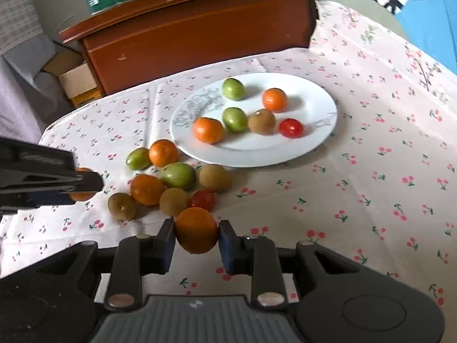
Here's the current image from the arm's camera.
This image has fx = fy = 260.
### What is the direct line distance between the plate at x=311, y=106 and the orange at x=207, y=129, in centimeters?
Somewhere around 13.8 centimeters.

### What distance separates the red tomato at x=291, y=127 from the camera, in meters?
Somewhere near 0.248 meters.

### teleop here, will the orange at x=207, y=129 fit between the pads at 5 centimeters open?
Yes.

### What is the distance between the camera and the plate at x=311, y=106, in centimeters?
Around 28.9 centimeters.

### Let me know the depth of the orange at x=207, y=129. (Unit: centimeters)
Roughly 27.1 centimeters.

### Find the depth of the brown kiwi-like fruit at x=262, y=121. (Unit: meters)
About 0.260 meters.

